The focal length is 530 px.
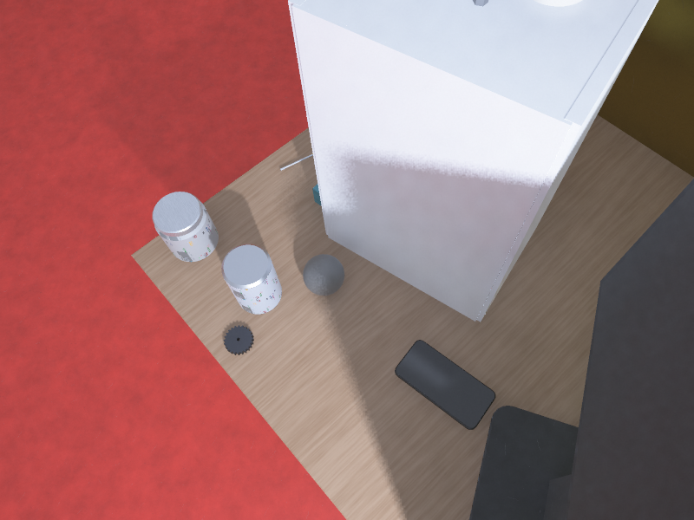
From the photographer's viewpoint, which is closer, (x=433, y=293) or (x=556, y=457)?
(x=556, y=457)

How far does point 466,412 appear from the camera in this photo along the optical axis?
767mm

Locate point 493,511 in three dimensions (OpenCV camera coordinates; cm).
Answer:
(19.4, 33.5, 70.6)

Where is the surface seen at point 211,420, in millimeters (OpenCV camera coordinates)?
(-404, 479, 1582)

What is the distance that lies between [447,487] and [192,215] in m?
0.550

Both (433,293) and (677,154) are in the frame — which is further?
(677,154)

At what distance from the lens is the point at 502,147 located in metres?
0.496

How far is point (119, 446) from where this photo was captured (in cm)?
156.0

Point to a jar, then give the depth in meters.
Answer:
[185, 226], 0.824 meters

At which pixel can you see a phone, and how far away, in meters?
[445, 384], 0.787 meters

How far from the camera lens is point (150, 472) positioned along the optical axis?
4.998 feet

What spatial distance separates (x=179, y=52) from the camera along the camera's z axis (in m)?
2.295

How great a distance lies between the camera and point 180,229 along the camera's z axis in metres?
0.822

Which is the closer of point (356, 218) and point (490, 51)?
point (490, 51)

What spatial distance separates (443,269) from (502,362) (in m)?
0.178

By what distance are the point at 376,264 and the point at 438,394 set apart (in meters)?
0.236

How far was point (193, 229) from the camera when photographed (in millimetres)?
835

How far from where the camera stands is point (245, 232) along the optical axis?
931 millimetres

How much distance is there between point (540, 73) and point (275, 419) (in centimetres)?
58.0

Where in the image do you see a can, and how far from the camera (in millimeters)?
[252,278], 767 millimeters

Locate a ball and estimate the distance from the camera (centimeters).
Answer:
(324, 275), 81.6 centimeters
